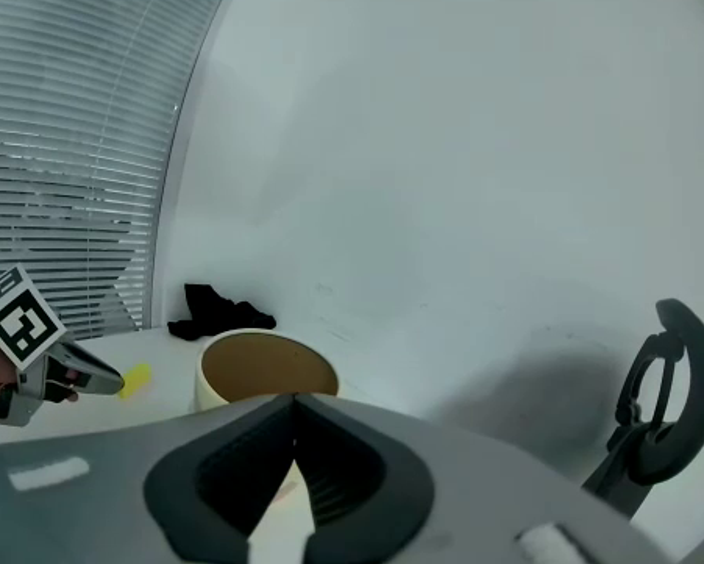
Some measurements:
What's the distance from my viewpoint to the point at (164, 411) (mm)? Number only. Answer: 290
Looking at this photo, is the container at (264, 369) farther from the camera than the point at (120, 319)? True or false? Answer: false
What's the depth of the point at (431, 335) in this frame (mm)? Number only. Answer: 498
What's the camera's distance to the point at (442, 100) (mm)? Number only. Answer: 441
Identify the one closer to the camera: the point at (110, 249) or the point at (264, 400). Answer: point at (264, 400)
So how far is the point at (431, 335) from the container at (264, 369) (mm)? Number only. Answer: 342
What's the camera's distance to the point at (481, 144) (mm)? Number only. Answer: 425
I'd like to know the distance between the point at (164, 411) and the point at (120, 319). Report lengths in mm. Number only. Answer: 309
